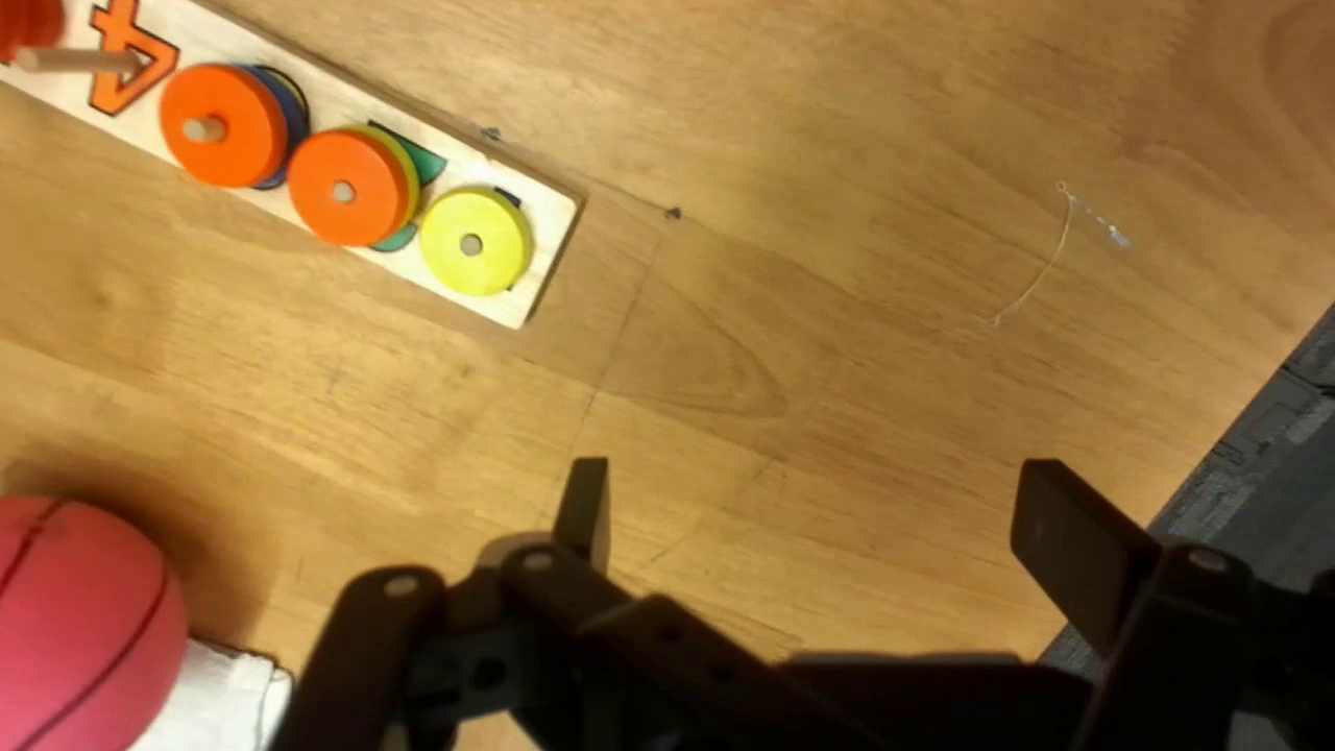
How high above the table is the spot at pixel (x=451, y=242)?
21 mm
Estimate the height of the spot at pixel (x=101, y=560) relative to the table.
58 mm
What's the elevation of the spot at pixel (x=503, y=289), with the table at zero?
21 mm
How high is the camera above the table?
273 mm
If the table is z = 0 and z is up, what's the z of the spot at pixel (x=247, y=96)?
29 mm
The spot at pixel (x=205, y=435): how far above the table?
0 mm
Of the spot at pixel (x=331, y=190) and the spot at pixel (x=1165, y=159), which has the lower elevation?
The spot at pixel (x=1165, y=159)
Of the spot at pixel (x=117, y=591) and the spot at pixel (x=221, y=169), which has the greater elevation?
The spot at pixel (x=117, y=591)
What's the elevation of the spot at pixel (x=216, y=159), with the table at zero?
30 mm
